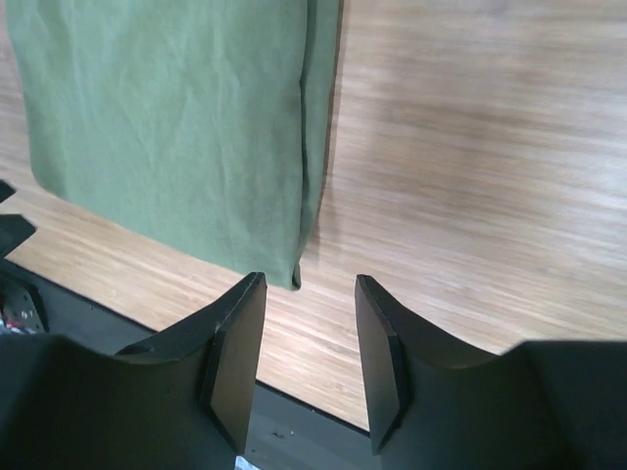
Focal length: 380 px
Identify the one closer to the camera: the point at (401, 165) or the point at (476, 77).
point at (476, 77)
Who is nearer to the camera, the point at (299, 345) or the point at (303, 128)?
point at (303, 128)
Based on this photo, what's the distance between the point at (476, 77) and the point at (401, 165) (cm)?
4.4
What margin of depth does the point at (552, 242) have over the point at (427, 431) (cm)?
8.8
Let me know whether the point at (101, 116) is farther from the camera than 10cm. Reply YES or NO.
YES
